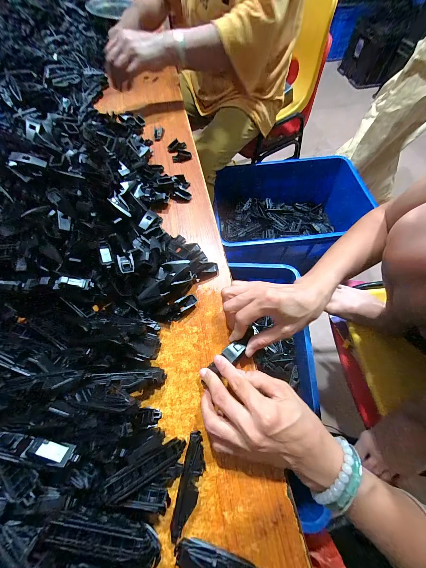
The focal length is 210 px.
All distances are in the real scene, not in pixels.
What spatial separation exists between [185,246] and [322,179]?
920 millimetres

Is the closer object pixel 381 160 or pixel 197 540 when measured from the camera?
pixel 197 540

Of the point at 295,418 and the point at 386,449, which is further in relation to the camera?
the point at 386,449

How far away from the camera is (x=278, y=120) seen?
2.720 feet

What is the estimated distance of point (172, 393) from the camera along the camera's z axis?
24.8 cm

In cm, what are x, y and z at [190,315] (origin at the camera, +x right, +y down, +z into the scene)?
(-3.2, 4.4, 29.1)

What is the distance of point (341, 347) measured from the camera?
0.54 meters

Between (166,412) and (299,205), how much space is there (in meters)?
1.00

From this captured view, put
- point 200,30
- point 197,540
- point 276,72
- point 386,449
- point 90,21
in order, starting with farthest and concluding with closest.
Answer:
point 90,21 > point 276,72 > point 200,30 > point 386,449 > point 197,540

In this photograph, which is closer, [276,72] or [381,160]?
[276,72]

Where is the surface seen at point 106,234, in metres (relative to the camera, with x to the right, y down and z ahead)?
(-0.157, -0.072, 0.305)

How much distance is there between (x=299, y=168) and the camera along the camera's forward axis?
89.7cm

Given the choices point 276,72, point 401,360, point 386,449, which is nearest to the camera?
point 386,449

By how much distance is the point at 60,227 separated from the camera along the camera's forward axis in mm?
287

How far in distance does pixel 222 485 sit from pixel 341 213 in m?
1.17

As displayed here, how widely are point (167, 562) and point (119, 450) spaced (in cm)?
10.9

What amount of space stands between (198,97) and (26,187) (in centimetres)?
73.2

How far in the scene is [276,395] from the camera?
8.39 inches

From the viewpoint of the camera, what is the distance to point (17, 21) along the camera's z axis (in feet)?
2.47

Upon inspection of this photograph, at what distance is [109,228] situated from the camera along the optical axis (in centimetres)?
31.1

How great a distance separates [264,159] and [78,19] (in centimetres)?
86.8

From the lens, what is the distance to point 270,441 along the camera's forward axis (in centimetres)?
18.2

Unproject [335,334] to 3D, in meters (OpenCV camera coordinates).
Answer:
(0.328, 0.136, 0.556)
